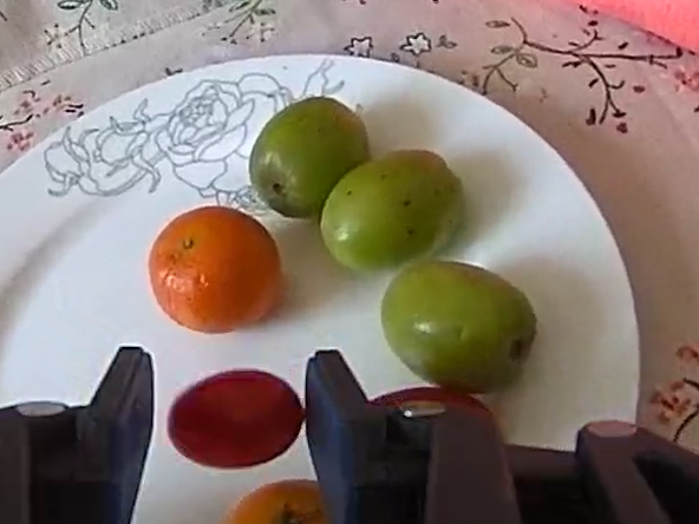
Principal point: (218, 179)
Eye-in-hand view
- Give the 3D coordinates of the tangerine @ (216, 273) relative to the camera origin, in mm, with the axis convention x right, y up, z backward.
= -1, -26, -211
